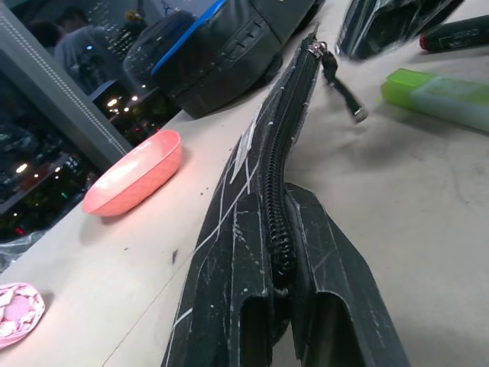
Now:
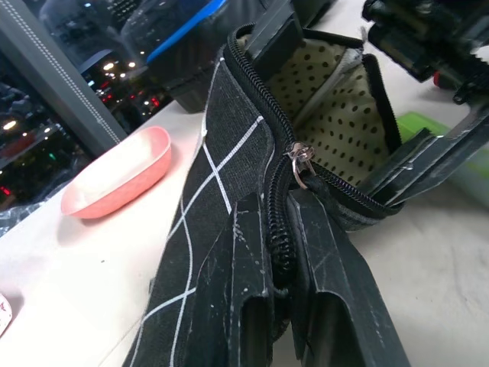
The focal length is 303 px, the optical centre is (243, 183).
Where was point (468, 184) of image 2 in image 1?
[460, 115]
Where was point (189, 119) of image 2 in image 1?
[196, 123]
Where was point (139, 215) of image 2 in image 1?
[156, 208]
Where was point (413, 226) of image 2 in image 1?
[414, 159]
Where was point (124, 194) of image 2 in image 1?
[141, 190]
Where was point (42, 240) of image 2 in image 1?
[66, 245]
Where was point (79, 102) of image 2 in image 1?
[90, 124]
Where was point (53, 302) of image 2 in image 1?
[83, 291]
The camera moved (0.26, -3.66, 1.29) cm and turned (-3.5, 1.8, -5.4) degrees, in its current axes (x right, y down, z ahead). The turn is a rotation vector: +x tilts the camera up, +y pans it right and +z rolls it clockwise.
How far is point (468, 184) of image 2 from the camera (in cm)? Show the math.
In image 1: (460, 115)
Lens distortion: small
With the camera's turn undone = (460, 115) rotated by (3.5, -1.8, 5.4) degrees = (455, 117)
Disparity in y = 117 - 184 = -67 px
Pixels from centre = 117 - 183 = -66 px
Depth = (focal length * move down - pixels from centre * move ahead) / disparity = (303 * (-3.66) - (-66) * 1.29) / (-67) = (-1108.98 - (-85.14)) / (-67) = -1023.84 / (-67) = 15.3 cm
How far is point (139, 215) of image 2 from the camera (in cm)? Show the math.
In image 1: (156, 208)
Lens distortion: small
With the camera's turn undone = (156, 208) rotated by (3.5, -1.8, 5.4) degrees = (145, 181)
Disparity in y = 181 - 215 = -34 px
Pixels from centre = 181 - 183 = -2 px
Depth = (focal length * move down - pixels from centre * move ahead) / disparity = (303 * (-3.66) - (-2) * 1.29) / (-34) = (-1108.98 - (-2.58)) / (-34) = -1106.4 / (-34) = 32.5 cm
